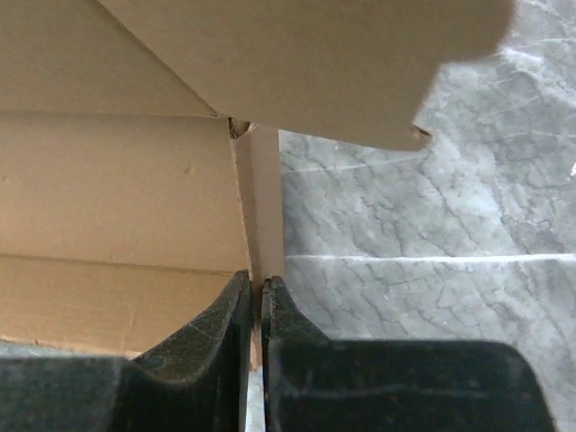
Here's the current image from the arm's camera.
Range to the surface at (x=315, y=301) in cm? Leave out the unit.
19.7

Tell me how far into the scene the surface at (x=556, y=14) sits, measured from the camera. Use cm. Leave out the unit.
16.5

Does the surface at (x=254, y=172) appear closer to the camera than the surface at (x=75, y=280) in this picture? Return a boolean.
True

How far does the surface at (x=373, y=44) lie from the point of view of this shot in cm? Leave out the unit.
7.9

From the camera, how far is the surface at (x=121, y=170) in cm? Leave out the unit.
17.6

What depth would a depth sensor at the camera report for the surface at (x=572, y=123) in cm? Leave out the unit.
16.5

If you measured straight from the surface at (x=572, y=123) to the surface at (x=121, y=170) with a ruler, what would you get in cm? Leave out the unit.
17.5

